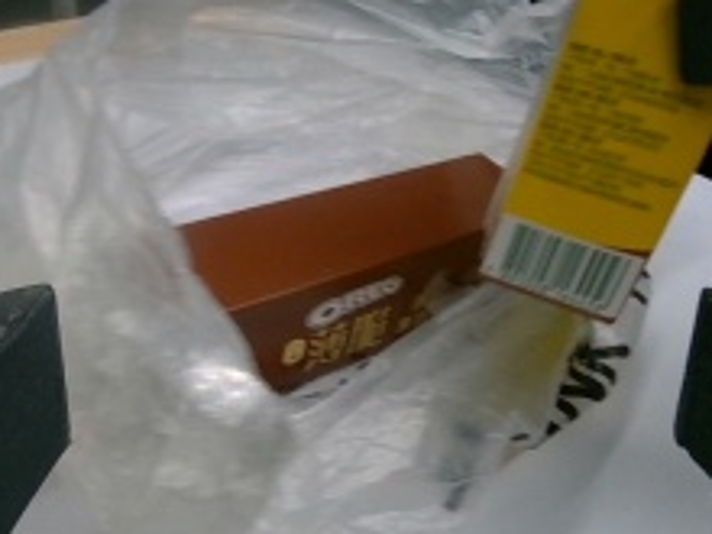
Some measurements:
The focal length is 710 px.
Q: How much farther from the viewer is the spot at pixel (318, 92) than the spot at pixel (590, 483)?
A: 9.2 cm
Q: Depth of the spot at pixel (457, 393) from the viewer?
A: 22.5 cm
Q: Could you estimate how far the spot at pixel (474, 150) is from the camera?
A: 39.4 cm
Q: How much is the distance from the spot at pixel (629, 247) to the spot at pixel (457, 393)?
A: 7.0 cm
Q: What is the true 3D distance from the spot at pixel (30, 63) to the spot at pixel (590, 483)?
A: 41.5 cm
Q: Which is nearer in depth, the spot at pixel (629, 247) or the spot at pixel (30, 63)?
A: the spot at pixel (629, 247)
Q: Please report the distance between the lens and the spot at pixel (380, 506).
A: 19.4 cm
